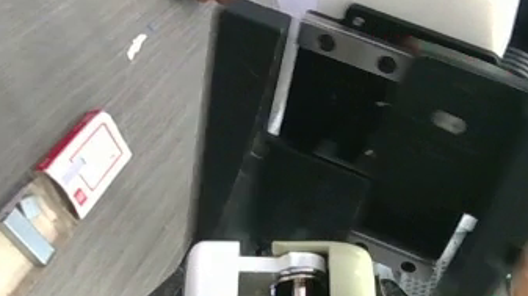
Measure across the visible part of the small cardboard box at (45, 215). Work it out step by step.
True span ≈ 4.2 cm
Endpoints: (17, 191), (70, 236)
Span in pixels = √((70 - 17)² + (236 - 191)²) = 70 px
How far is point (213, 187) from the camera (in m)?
0.19
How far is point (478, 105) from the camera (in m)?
0.17
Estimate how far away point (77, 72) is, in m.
0.40
